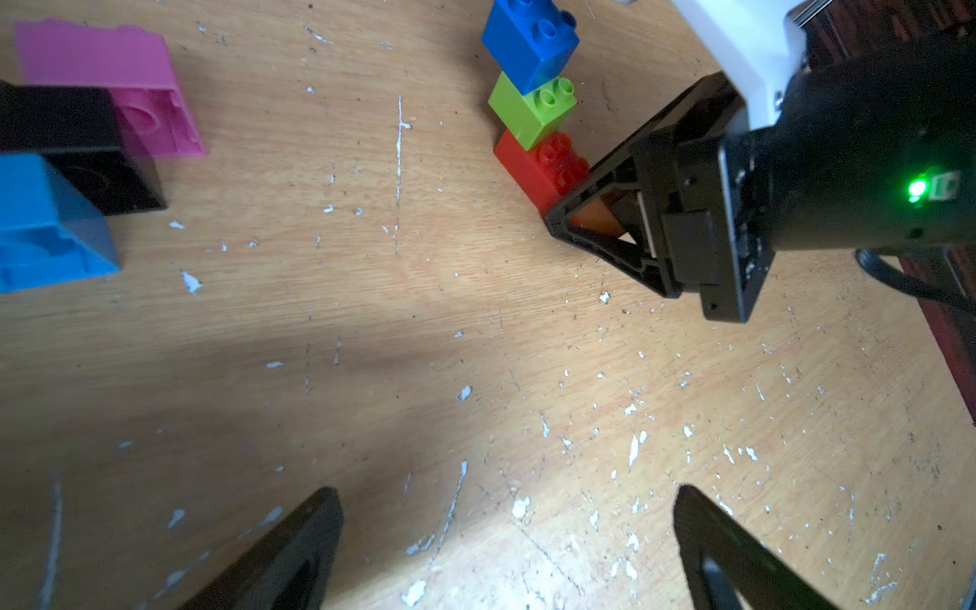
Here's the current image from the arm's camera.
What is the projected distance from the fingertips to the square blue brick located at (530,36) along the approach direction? 0.115 meters
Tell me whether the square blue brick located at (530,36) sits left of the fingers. no
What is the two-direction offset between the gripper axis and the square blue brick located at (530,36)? 0.013 meters to the right / 0.119 meters up
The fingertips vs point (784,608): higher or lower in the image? higher
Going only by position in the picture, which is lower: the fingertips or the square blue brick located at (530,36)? the fingertips
